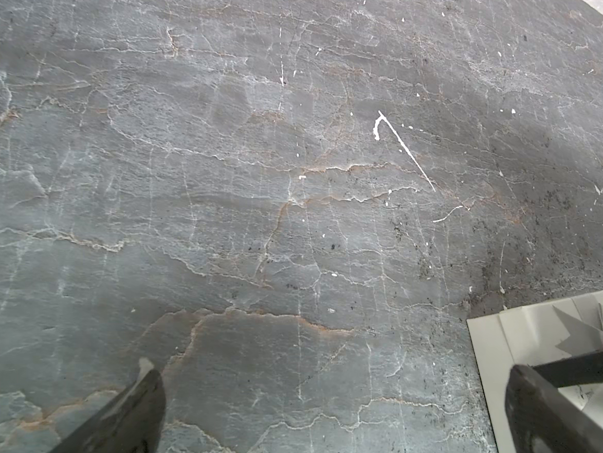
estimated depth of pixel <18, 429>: 14.8 cm
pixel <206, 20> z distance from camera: 23.1 cm
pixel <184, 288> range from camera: 17.8 cm
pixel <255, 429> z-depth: 16.8 cm
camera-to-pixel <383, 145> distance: 24.3 cm
